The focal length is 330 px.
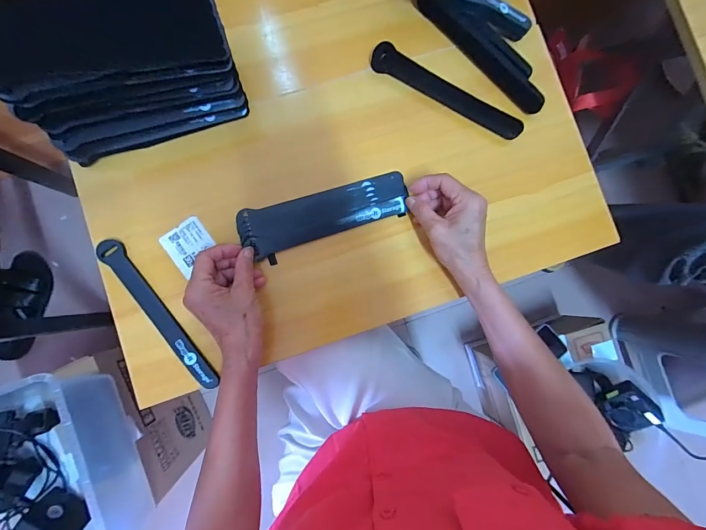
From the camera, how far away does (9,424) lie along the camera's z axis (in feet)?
1.717

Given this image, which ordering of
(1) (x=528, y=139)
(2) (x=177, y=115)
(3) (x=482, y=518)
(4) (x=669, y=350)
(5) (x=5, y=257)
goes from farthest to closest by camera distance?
(4) (x=669, y=350)
(5) (x=5, y=257)
(1) (x=528, y=139)
(2) (x=177, y=115)
(3) (x=482, y=518)

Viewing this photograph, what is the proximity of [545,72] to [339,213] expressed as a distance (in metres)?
0.317

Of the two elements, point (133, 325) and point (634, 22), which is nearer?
point (133, 325)

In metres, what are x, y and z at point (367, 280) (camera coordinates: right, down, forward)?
(0.018, 0.019, 0.394)

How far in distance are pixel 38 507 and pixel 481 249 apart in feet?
2.392

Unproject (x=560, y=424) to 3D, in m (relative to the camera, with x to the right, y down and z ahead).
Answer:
(0.201, 0.154, 0.316)

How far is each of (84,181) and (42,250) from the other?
2.394ft

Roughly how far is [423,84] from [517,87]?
118mm

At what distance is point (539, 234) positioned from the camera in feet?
1.358

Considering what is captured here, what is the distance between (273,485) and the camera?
482 millimetres

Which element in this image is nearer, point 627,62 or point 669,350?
point 627,62

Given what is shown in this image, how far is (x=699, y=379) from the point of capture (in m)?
0.896

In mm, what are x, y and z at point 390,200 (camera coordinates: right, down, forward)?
(44, -76, 384)

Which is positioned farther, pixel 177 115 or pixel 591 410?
pixel 177 115

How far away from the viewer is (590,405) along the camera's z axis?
1.035 ft

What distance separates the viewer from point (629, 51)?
707mm

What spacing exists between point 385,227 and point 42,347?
105.0cm

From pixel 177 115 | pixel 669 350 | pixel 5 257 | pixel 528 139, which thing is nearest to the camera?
pixel 177 115

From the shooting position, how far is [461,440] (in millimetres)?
390

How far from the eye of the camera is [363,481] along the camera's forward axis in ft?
1.092

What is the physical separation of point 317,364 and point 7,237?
1019 millimetres

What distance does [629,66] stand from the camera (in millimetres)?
713
